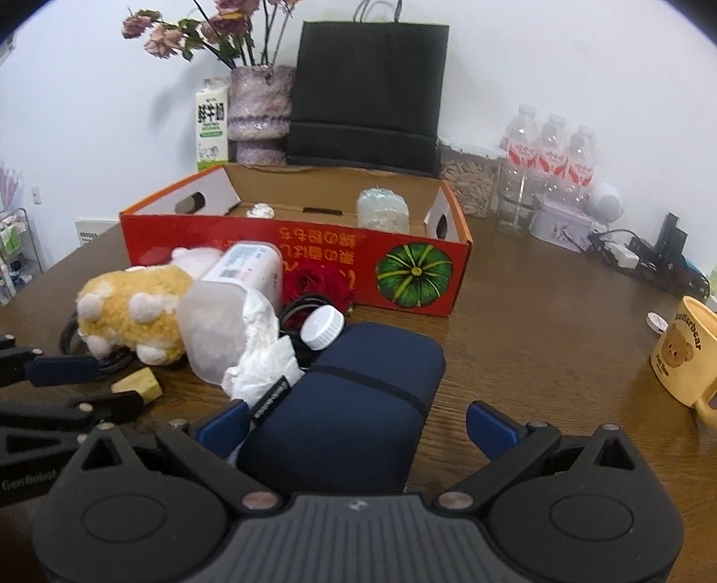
* **the dark blue pouch seen at x=359, y=404 camera range:** 15.2 cm
* **the point at x=502, y=154 or the point at x=352, y=414 in front:** the point at x=352, y=414
* **lens-to-point at x=289, y=198 distance:** 46.1 cm
